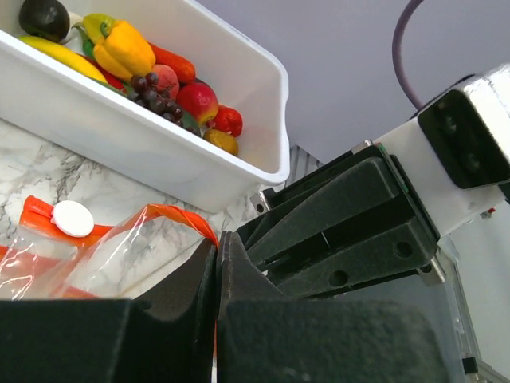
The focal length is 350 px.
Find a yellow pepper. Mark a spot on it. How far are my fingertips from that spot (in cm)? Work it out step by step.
Where the fingertips would meet: pixel (220, 238), depth: about 14.9 cm
Yellow pepper: pixel (123, 52), depth: about 50.2 cm
Forward = object depth - fingertip depth = 50.2 - 14.9 = 35.3 cm
Right of the fingertips: about -16.0 cm
Down from the fingertips: about -22.8 cm
Total distance = sqrt(forward^2 + right^2 + down^2) = sqrt(35.3^2 + (-16.0)^2 + (-22.8)^2) = 45.0 cm
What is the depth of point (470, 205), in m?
0.161
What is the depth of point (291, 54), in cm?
65.0
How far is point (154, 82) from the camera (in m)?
0.497
